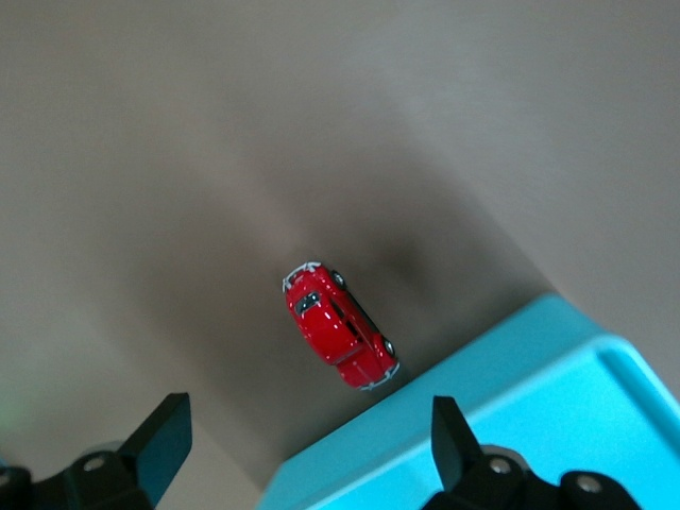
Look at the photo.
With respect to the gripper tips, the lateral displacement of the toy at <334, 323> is 6 mm right.
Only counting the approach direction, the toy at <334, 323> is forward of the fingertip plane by 138 mm.
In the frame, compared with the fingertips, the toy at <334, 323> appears higher.
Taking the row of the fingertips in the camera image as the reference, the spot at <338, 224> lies above it.
